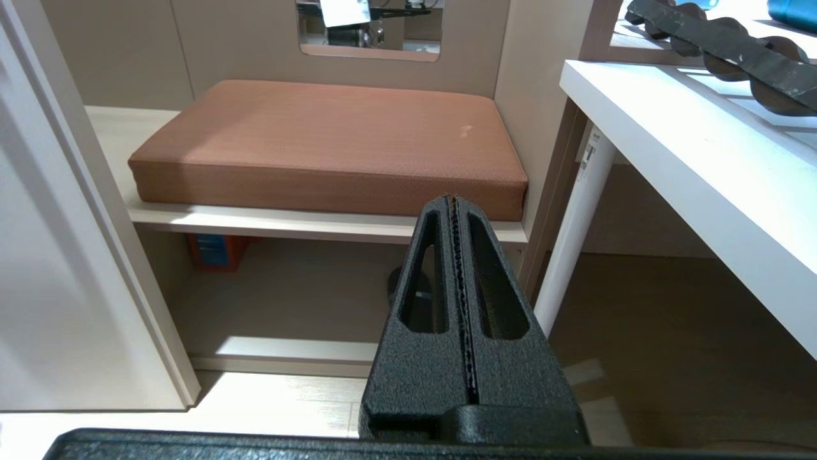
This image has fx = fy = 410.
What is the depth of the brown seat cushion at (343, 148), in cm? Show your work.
Real span ≈ 65.3 cm
Edges: (150, 138), (517, 158)
Apparent span = √((517 − 150)² + (158 − 138)²) = 368 px
Depth = focal length × real span / apparent span = 410 × 65.3 / 368 = 72.8 cm
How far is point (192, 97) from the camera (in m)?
1.044
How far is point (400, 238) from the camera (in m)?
0.694
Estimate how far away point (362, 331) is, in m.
0.964
